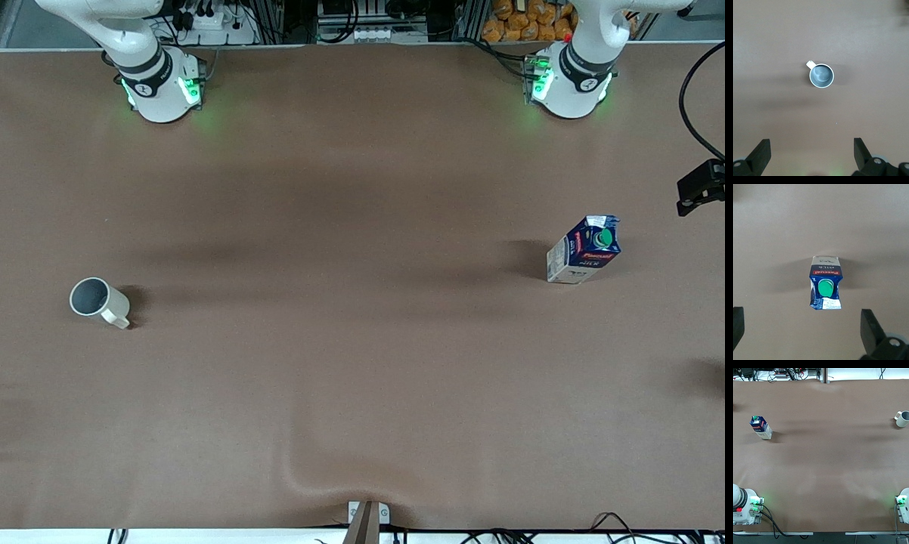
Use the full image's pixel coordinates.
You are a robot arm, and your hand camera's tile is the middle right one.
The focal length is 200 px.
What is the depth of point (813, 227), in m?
0.588
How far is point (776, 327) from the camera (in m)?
0.643
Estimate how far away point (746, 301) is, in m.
0.631
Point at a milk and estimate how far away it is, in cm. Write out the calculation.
Position in the image: (826, 282)
Edges: (811, 282), (838, 282)
Apparent size = 838 - 811 = 27 px
Physical size ≈ 5.7 cm
Distance from the camera = focal length * physical size / apparent size = 200 * 5.7 / 27 = 42.2 cm
